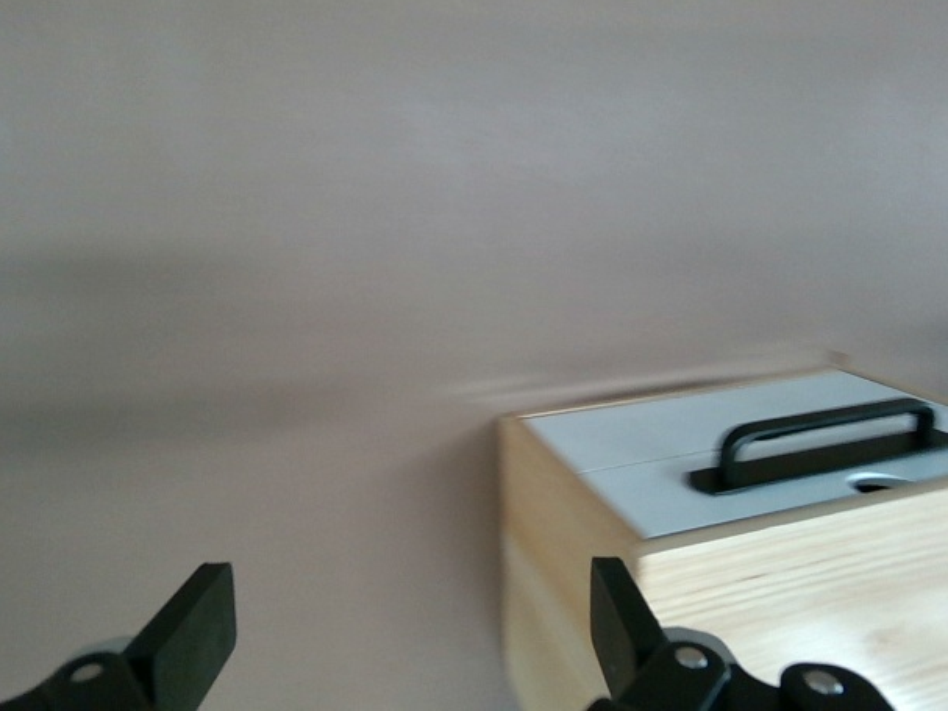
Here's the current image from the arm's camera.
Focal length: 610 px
Compute the lateral displacement of the handle near (x=823, y=443) from the center of the fingertips. No need to be exact. -> For the handle near (x=823, y=443): 25 cm to the right.
would 9 cm of forward travel leave the gripper short of the handle near (x=823, y=443) -> yes
